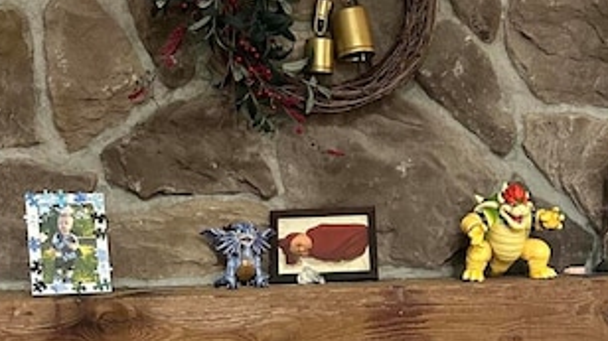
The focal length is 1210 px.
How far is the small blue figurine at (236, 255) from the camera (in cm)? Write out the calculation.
Edges: (200, 234), (272, 234)
Real size ≈ 11.4 cm
Apparent size = 272 − 200 = 72 px
Depth = focal length × real size / apparent size = 1210 × 11.4 / 72 = 191.6 cm
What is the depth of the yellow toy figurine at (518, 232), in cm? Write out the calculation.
Edges: (459, 225), (564, 225)
Real size ≈ 16.8 cm
Apparent size = 564 − 459 = 105 px
Depth = focal length × real size / apparent size = 1210 × 16.8 / 105 = 193.6 cm
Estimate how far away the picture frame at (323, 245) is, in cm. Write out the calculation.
Edges: (271, 245), (376, 245)
Real size ≈ 16.9 cm
Apparent size = 376 − 271 = 105 px
Depth = focal length × real size / apparent size = 1210 × 16.9 / 105 = 194.8 cm
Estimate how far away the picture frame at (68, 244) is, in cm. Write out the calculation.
Edges: (68, 192), (68, 295)
Real size ≈ 15.5 cm
Apparent size = 295 − 192 = 103 px
Depth = focal length × real size / apparent size = 1210 × 15.5 / 103 = 182.1 cm
